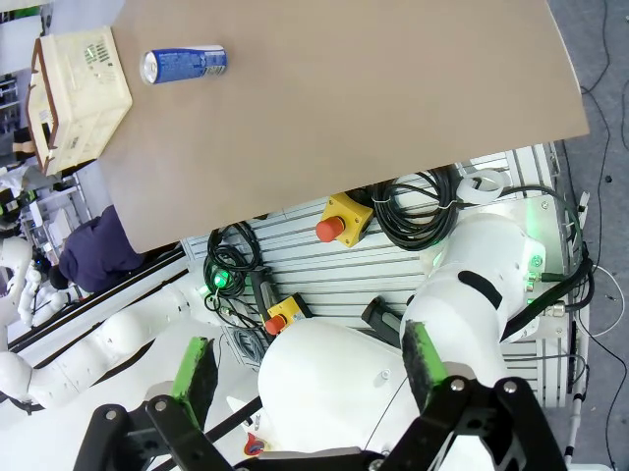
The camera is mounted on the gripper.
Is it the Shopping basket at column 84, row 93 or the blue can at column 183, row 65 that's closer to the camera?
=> The blue can is closer.
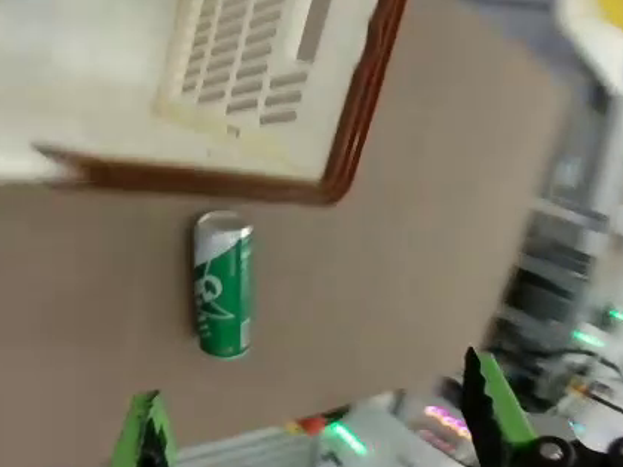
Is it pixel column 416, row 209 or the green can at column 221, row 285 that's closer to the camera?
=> The green can at column 221, row 285 is closer.
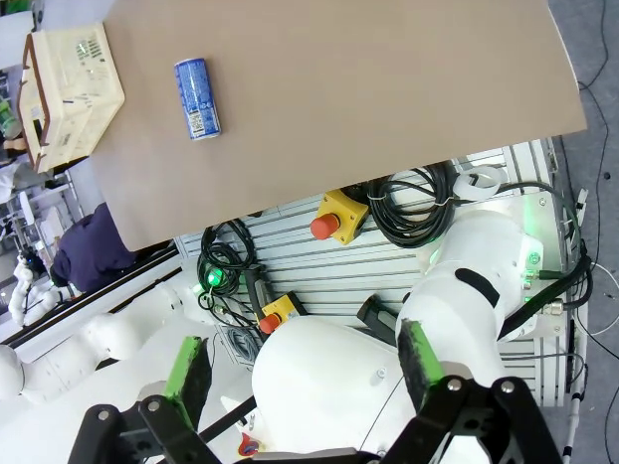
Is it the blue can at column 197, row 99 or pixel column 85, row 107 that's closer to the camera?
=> The blue can at column 197, row 99 is closer.
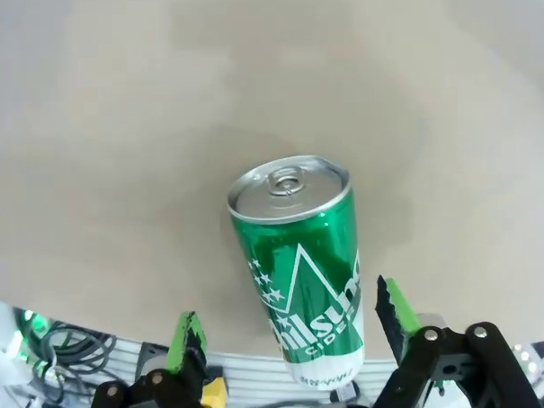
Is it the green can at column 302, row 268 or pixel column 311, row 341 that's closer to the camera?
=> The green can at column 302, row 268 is closer.
